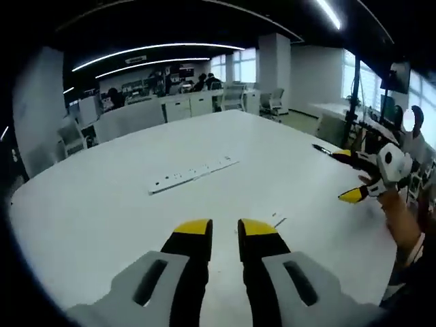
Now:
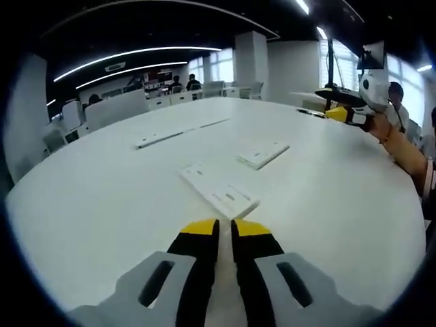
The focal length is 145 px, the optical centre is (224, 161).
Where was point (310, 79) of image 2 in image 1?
[332, 88]
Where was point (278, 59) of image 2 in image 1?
[301, 64]
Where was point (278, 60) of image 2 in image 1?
[301, 66]
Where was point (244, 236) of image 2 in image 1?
on the gripper
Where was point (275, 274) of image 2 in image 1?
on the gripper
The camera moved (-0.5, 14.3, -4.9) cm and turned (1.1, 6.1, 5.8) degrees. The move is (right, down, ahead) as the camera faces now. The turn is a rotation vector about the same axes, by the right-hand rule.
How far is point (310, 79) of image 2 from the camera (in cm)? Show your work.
Match in image 1: (332, 88)
Lens distortion: too large to triangulate
Depth by eye ~ 319.1 cm
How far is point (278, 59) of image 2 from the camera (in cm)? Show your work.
Match in image 1: (301, 64)
Lens distortion: too large to triangulate
Depth by eye ~ 365.5 cm
